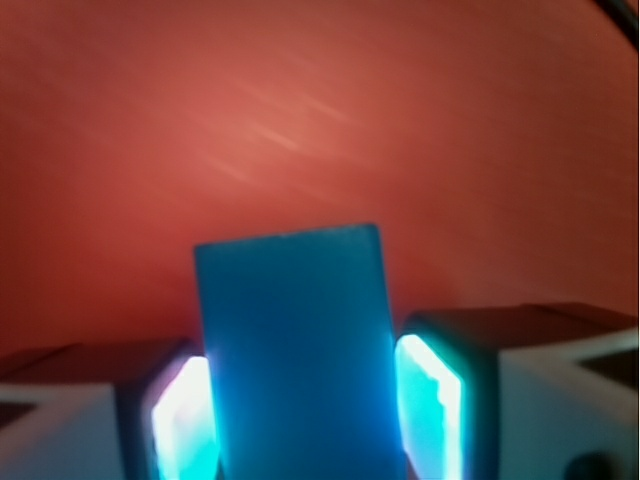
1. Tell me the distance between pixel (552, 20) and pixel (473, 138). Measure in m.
Roughly 0.054 meters.
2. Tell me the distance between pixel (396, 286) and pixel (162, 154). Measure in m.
Roughly 0.076 meters.
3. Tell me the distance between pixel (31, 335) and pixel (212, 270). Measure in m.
Roughly 0.063 meters.
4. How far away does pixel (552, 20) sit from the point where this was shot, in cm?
Roughly 9.9 centimeters.
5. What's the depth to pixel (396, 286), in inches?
Roughly 3.8 inches.
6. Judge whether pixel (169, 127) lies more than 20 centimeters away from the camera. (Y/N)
N.
